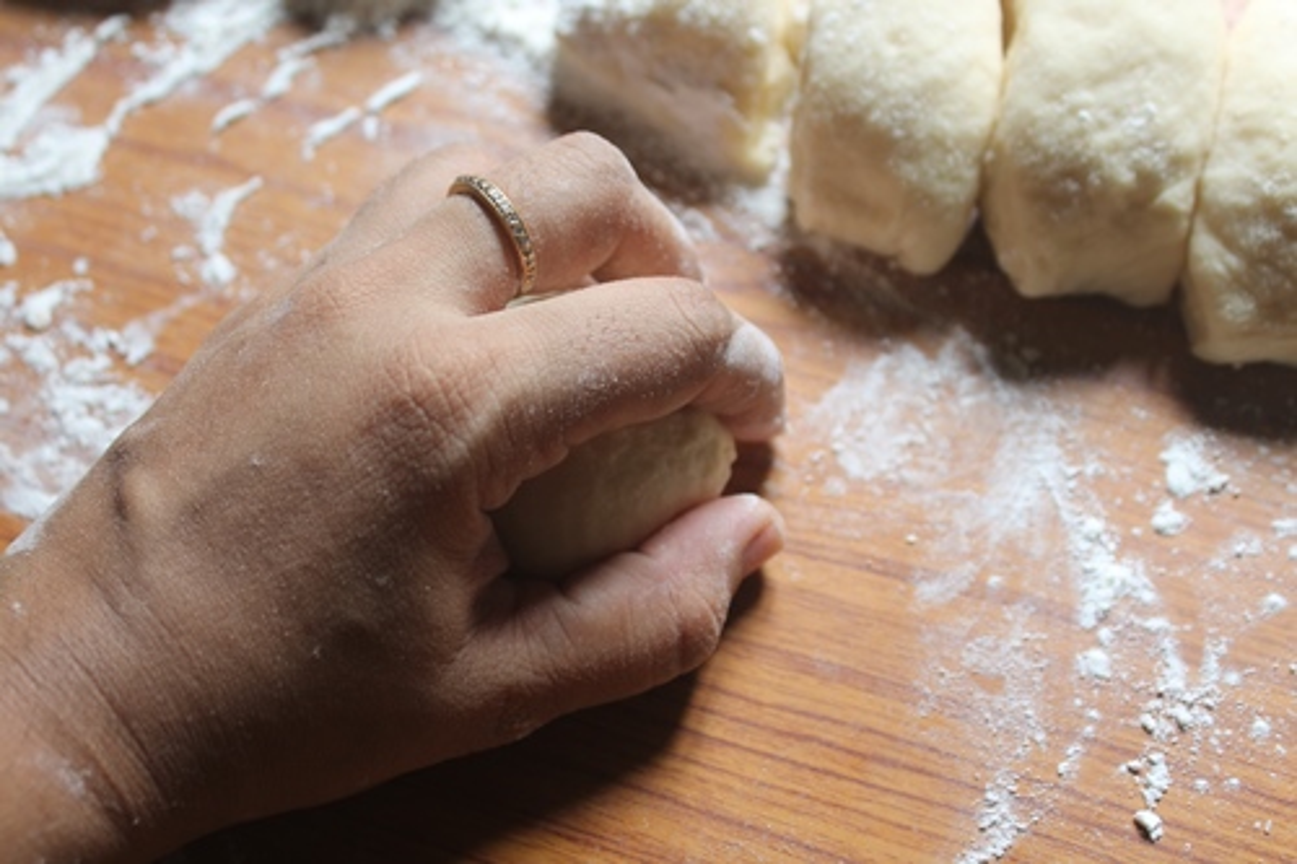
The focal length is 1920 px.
Q: Camera distance of the dough ball at (616, 491)?
Options: 32.6 centimetres | 17.8 centimetres
A: 32.6 centimetres
Q: Is it more than 30 centimetres from the camera to point (748, 188)?
Options: Yes | No
A: Yes
Q: Report the depth value at the ring on finger at (504, 221).
Options: 135.8 centimetres | 31.8 centimetres | 65.7 centimetres
A: 31.8 centimetres
Q: Quick one: depth of point (1062, 393)?
Options: 22.3 centimetres | 59.9 centimetres | 36.5 centimetres
A: 36.5 centimetres
Q: In this picture, how far from the camera is point (808, 437)?
Options: 36.5 centimetres | 22.4 centimetres
A: 36.5 centimetres
Q: How far does point (706, 35) lie from the point of view of this shot?
Options: 26.0 centimetres | 38.1 centimetres
A: 38.1 centimetres
